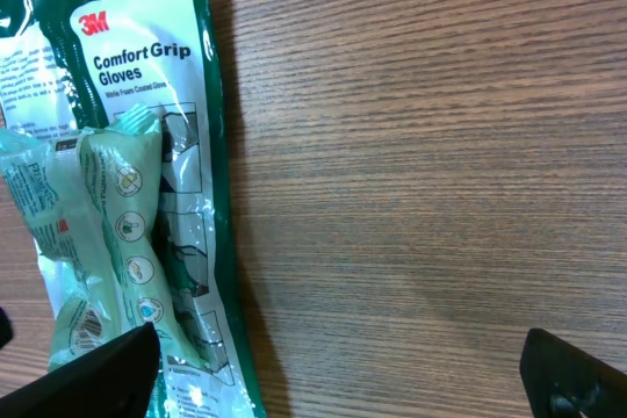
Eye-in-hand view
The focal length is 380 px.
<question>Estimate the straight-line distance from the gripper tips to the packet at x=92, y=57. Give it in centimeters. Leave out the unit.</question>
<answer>16.7</answer>
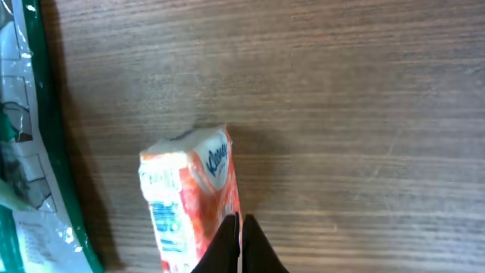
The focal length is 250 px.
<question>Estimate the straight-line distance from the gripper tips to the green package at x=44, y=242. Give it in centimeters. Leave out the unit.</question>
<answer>16.1</answer>
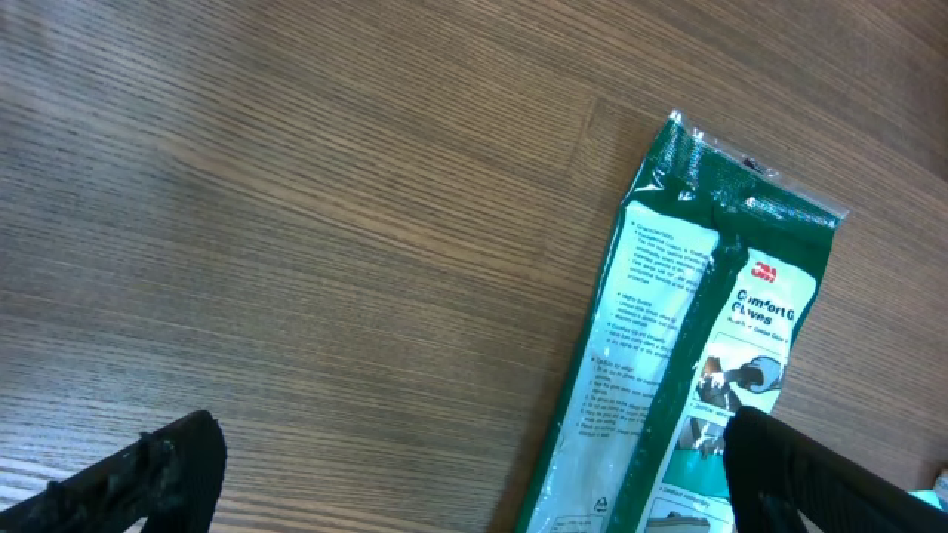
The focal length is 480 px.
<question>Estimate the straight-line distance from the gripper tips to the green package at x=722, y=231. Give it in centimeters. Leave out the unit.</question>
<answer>20.2</answer>
